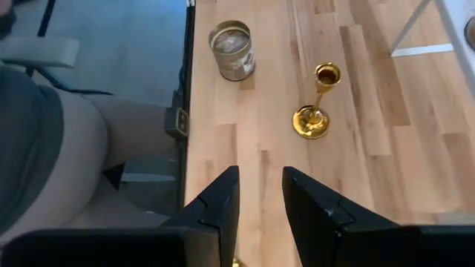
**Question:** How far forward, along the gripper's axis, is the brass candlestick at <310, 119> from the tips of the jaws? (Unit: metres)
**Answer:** Approx. 0.319 metres

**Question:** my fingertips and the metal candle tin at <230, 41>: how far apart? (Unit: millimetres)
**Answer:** Approx. 383 millimetres

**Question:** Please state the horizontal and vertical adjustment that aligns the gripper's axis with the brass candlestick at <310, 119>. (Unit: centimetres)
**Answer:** 11.2 centimetres to the right / 7.2 centimetres down

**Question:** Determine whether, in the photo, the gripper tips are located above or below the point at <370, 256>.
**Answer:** Above

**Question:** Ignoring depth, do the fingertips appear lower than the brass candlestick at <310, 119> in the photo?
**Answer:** Yes

